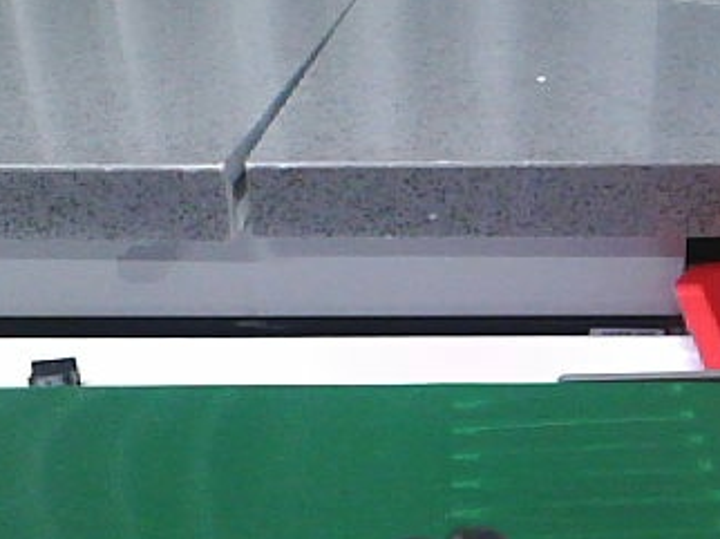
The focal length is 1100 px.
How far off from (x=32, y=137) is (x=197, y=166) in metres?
0.11

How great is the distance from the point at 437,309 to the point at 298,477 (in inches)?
9.72

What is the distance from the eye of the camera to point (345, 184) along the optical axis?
0.53 metres

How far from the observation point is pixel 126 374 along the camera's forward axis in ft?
1.80

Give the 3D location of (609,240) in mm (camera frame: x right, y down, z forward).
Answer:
(124, -15, 540)

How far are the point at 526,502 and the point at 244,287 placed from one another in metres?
0.29

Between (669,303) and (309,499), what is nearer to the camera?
(309,499)

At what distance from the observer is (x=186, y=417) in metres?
0.37

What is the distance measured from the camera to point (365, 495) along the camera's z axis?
325mm

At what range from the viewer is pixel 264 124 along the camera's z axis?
60.5 cm

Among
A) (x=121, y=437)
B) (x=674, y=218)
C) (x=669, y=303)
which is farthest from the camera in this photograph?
(x=669, y=303)

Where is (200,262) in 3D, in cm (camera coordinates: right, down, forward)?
(-8.1, -0.3, 57.1)

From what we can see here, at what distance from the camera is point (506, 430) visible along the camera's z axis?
13.82 inches

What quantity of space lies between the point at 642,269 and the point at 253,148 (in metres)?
0.21

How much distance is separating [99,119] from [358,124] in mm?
144

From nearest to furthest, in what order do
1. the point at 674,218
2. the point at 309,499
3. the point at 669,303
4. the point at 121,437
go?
the point at 309,499 → the point at 121,437 → the point at 674,218 → the point at 669,303

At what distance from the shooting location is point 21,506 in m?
0.33

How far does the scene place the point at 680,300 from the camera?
529 mm

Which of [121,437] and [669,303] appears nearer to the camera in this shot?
[121,437]

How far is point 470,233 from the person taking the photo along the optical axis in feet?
1.75

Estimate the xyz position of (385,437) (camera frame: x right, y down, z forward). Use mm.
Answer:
(8, 54, 353)

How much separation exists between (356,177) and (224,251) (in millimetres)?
83

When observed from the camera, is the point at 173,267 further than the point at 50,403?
Yes
